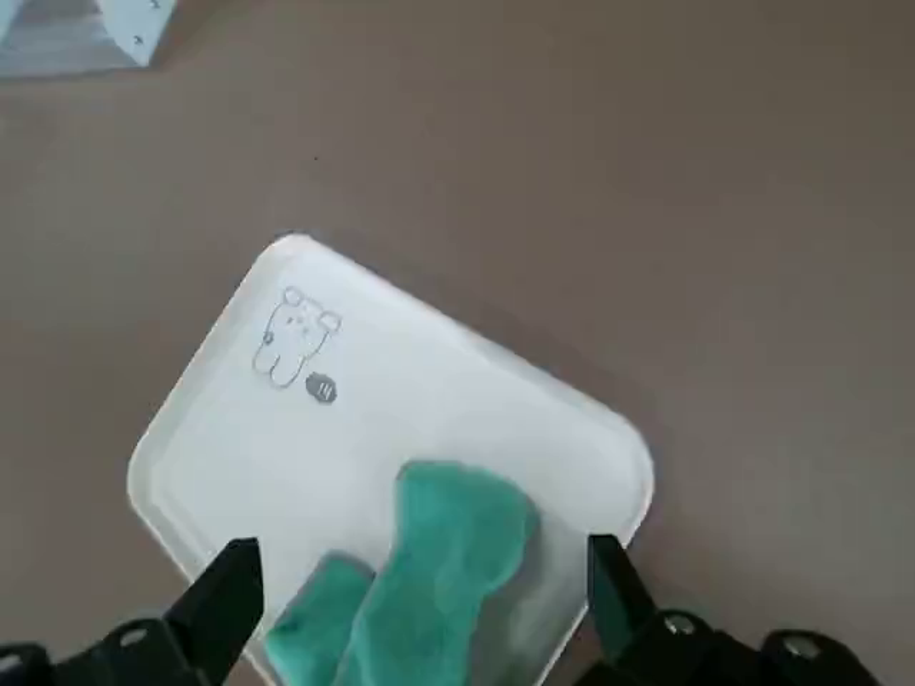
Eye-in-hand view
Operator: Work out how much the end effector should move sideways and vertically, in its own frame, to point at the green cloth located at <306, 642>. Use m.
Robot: Left: 0.069 m and down: 0.108 m
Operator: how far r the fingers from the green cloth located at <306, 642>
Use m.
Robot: Approximately 0.168 m
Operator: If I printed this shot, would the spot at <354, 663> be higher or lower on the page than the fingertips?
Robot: Lower
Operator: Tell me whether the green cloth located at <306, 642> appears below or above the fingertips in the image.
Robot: Below
